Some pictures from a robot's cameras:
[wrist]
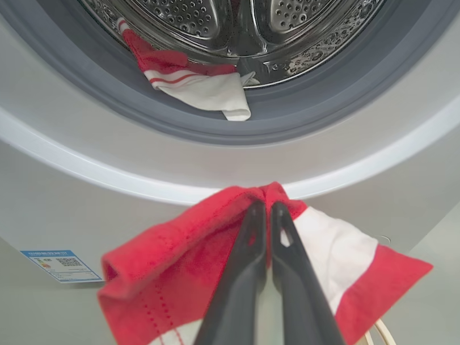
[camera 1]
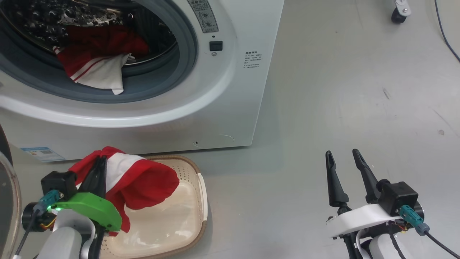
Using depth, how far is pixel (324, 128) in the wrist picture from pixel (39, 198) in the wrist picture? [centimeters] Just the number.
25.4
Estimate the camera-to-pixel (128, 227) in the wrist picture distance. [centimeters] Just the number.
31.0
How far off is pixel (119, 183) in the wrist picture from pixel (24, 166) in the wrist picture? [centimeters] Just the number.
7.0
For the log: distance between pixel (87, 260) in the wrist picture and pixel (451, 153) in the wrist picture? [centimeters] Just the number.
42.7
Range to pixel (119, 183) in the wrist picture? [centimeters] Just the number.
26.1
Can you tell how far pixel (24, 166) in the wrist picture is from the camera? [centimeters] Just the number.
22.9
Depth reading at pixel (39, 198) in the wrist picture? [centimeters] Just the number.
25.8
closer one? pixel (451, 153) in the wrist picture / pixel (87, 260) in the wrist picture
pixel (451, 153) in the wrist picture
